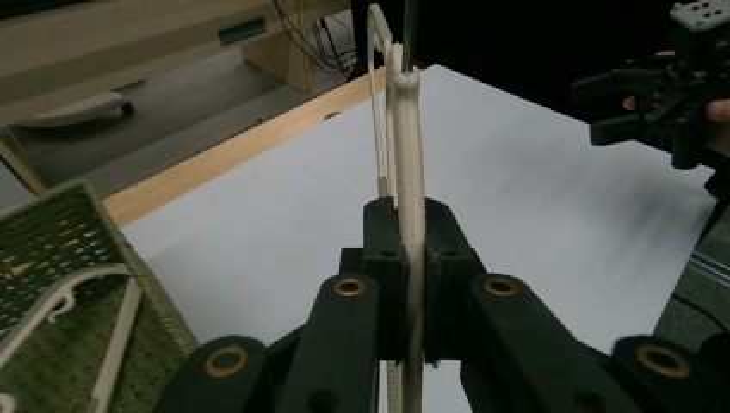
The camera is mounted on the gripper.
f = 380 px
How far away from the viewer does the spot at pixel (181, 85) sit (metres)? 1.933 metres
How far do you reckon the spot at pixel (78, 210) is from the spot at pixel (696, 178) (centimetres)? 72.6 centimetres
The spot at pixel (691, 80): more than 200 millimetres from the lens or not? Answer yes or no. yes
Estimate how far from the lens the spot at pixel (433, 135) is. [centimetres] 57.6 centimetres
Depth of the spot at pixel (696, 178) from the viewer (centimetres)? 49.9 centimetres
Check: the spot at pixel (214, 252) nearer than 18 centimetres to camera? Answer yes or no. no
